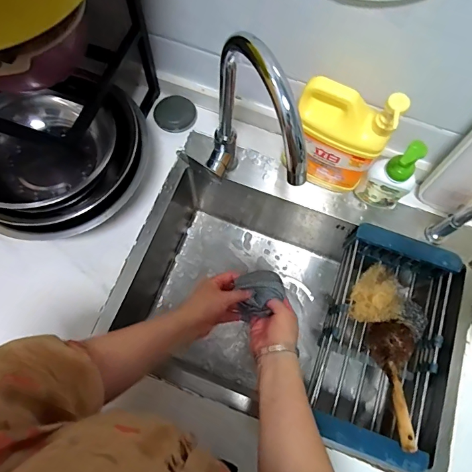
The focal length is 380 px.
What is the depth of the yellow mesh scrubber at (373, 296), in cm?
72.0
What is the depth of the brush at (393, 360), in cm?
64.3
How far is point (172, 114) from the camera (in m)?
0.742
